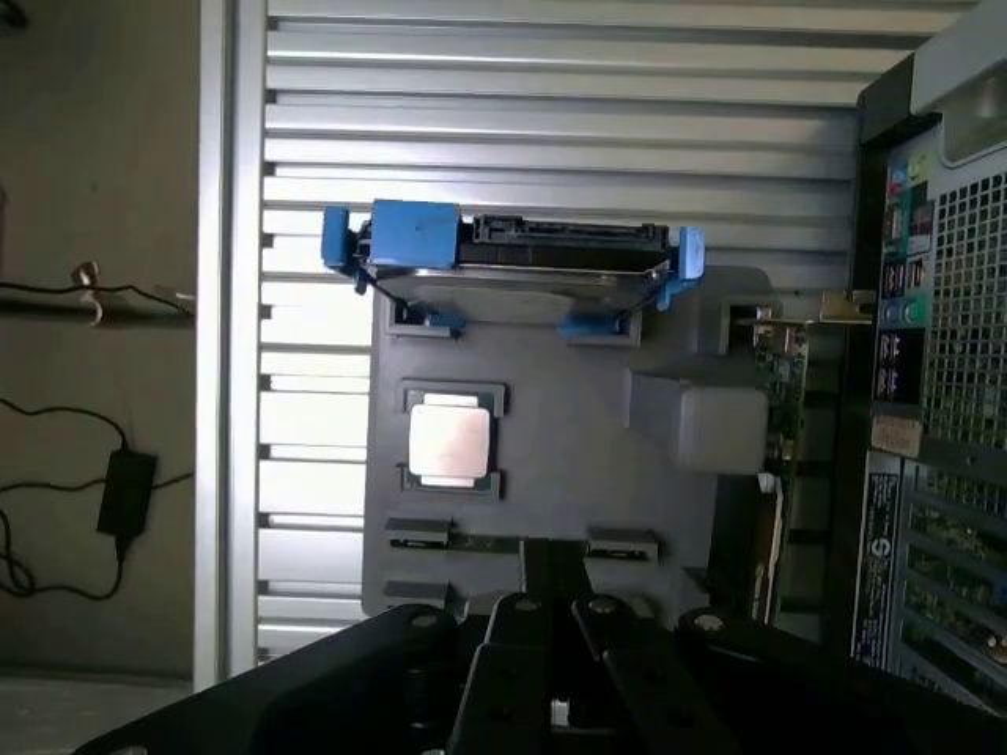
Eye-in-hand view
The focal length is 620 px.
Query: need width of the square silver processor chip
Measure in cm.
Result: 4 cm
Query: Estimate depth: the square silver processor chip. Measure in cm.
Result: 33 cm
